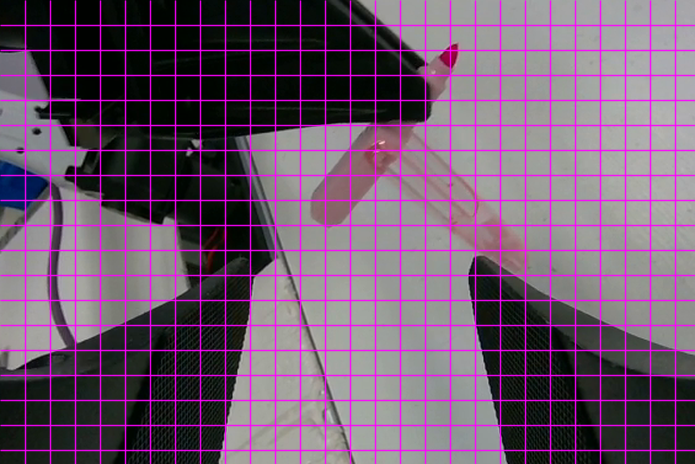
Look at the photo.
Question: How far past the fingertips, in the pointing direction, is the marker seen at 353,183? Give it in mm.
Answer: 30 mm.

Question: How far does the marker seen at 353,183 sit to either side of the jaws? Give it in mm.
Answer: Left 3 mm.

